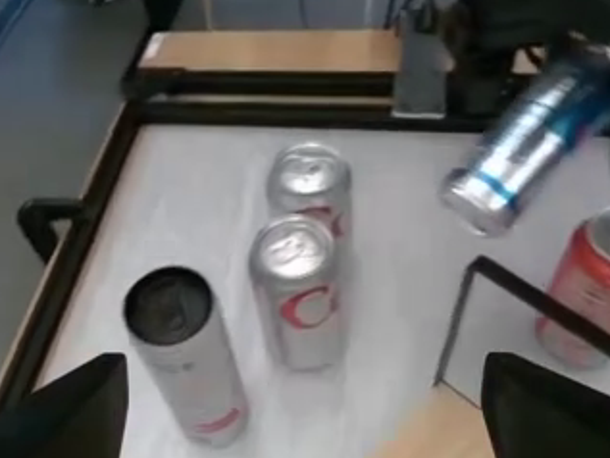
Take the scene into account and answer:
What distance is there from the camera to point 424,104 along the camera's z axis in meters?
0.66

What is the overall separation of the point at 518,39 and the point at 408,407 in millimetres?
322

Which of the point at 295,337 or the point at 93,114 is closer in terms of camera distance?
the point at 295,337

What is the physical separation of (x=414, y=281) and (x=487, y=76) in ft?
0.70

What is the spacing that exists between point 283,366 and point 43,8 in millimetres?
2524

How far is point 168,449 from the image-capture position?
45.5 centimetres

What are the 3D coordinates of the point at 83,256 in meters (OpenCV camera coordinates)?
(-0.211, 0.027, 0.574)

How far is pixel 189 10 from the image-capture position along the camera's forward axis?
2403 mm

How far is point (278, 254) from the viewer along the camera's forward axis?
16.25 inches

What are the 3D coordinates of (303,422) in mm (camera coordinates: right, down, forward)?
(-2, 146, 464)

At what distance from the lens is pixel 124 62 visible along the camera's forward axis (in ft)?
7.45

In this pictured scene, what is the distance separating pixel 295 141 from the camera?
0.66 m

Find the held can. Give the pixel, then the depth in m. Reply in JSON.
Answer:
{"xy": [522, 141], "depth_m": 0.396}

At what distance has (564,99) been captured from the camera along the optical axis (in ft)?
1.33

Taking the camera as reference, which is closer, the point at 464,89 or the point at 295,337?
the point at 295,337

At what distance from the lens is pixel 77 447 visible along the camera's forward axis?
79mm

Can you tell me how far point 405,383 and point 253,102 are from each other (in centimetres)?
35.5

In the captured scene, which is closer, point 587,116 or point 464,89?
point 587,116
